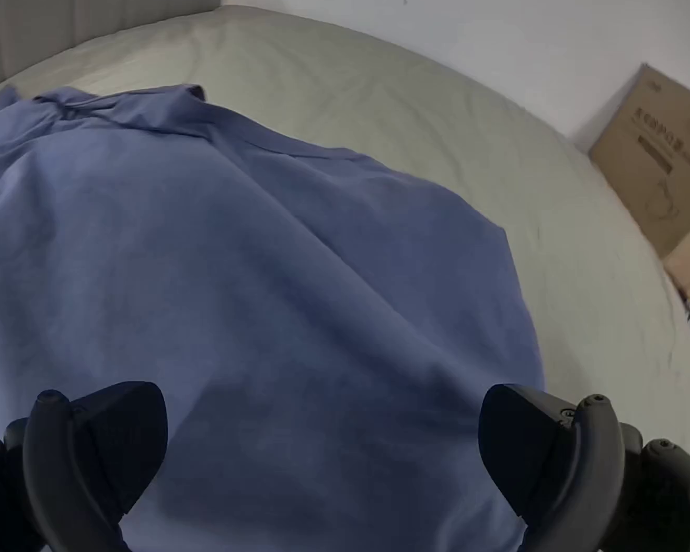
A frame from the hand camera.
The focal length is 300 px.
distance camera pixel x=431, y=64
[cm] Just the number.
68.5
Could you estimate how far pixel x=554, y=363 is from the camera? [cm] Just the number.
18.5
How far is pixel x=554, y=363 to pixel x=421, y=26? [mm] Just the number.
997
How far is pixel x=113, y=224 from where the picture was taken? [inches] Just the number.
5.3
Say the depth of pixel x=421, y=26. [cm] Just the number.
70.0
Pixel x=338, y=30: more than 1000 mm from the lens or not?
nope
